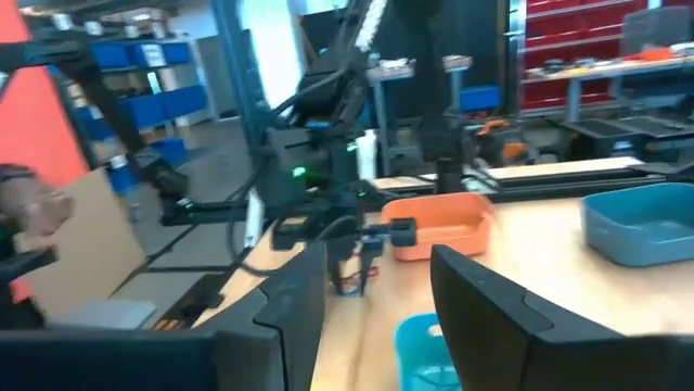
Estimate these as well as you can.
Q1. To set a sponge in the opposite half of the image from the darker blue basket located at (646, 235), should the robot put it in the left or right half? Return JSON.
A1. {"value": "left"}

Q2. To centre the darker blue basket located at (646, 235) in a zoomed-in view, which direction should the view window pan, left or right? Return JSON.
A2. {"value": "right"}

